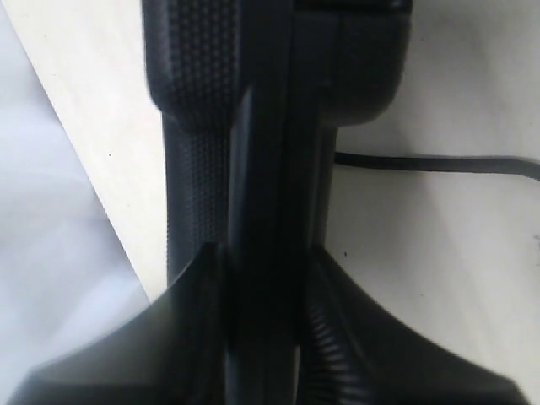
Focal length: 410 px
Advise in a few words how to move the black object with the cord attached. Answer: Move gently, without tugging the cord
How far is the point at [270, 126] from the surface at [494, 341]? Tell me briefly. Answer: About 163 mm.
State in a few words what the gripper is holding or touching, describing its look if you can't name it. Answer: Possibly a black object with a textured surface
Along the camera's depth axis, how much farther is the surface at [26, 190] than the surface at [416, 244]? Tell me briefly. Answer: Approximately 214 mm.
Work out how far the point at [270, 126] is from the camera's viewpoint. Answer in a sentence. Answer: The camera is 96 mm from the point at [270, 126].
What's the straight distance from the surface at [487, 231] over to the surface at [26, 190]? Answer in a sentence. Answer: My estimate is 406 mm.
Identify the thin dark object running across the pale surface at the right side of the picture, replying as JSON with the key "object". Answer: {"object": "black cable"}
